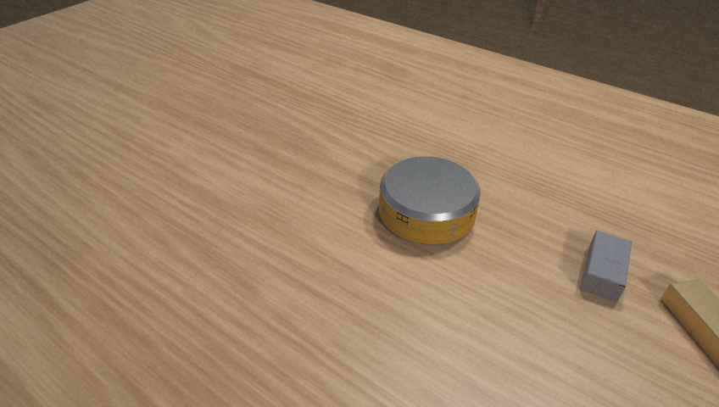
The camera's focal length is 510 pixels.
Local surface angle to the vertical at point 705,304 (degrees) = 90
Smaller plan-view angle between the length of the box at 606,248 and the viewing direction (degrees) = 26
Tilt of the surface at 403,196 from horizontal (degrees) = 0
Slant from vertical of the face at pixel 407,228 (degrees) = 0
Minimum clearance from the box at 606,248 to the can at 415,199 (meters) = 0.093
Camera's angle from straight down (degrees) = 49
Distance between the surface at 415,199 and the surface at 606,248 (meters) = 0.152
